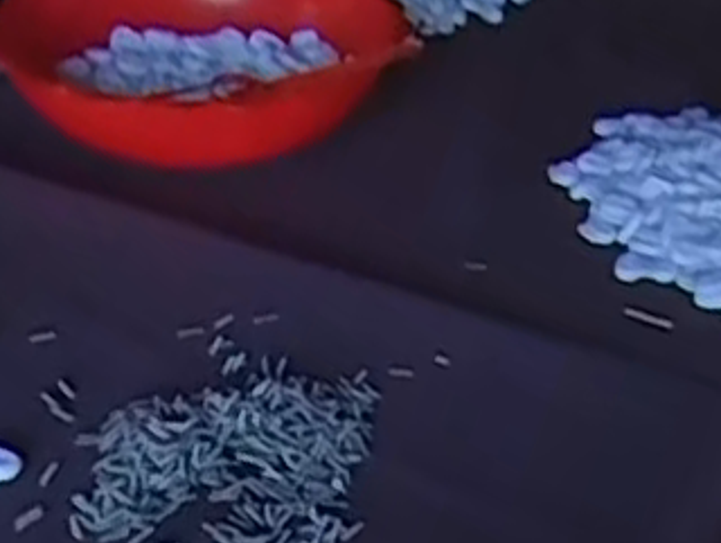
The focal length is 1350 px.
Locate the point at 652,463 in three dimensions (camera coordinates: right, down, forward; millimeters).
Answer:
(135, 88, 613)

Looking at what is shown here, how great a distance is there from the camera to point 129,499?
0.538 metres

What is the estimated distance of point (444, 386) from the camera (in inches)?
24.29

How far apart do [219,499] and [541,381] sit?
0.557 ft

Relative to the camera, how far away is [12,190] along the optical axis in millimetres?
750

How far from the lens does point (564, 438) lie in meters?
0.621

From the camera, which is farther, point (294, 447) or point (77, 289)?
point (77, 289)

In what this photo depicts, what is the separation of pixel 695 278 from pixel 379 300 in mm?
173

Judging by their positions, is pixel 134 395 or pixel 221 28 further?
pixel 221 28

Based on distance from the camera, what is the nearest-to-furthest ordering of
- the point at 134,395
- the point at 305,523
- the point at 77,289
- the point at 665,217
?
the point at 305,523
the point at 134,395
the point at 77,289
the point at 665,217

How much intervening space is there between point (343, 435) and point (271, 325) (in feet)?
0.311

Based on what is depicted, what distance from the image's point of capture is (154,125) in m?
0.736

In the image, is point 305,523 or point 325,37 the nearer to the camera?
point 305,523

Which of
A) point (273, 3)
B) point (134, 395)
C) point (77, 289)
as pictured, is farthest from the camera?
point (273, 3)

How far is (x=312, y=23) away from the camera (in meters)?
0.878

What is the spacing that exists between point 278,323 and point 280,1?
29.6 centimetres

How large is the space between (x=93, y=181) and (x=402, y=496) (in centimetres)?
33.6

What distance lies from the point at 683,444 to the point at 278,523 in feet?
0.657

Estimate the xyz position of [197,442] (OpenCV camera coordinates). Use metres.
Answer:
(-0.067, 0.070, 0.560)

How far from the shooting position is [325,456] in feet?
1.845

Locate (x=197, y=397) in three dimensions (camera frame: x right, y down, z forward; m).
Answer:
(-0.070, 0.055, 0.590)

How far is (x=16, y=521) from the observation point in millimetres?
530

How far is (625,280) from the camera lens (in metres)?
0.714
